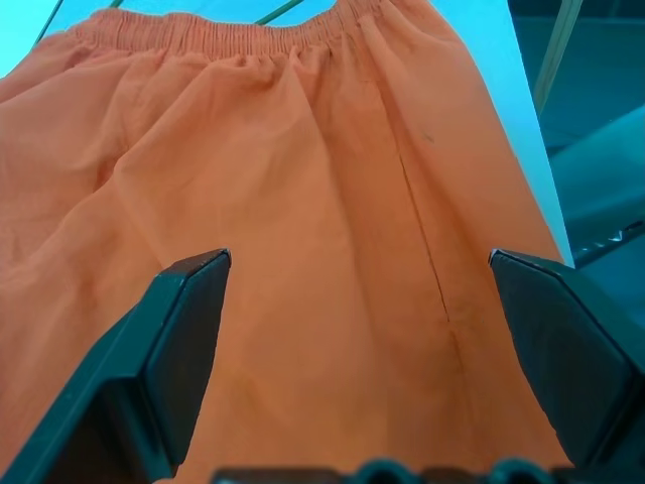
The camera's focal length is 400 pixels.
Q: Is the distance from the camera to the surface at <411, 126> greater than the distance to the surface at <438, 383>?
A: yes
Q: How much is the distance from the surface at <472, 201> to the surface at <411, 126> (metres)? A rough figure will do.
A: 0.05
Q: I want to know how far the surface at <472, 201> is from the camera. (in metres) A rough figure will do.
A: 0.15
Q: What depth does the camera see the surface at <257, 395> at (metres)? A rough figure will do.
A: 0.15
Q: Please determine how far apart the surface at <257, 395> and the surface at <438, 383> are. (in metres) A rough figure will do.
A: 0.07
Q: Looking at this photo, is the surface at <261, 220> or the surface at <511, 203> farther from where the picture was taken?
A: surface at <261, 220>
Q: Taking 0.09 metres as the threshold, is the surface at <110, 227> beyond it from the camera?
A: yes
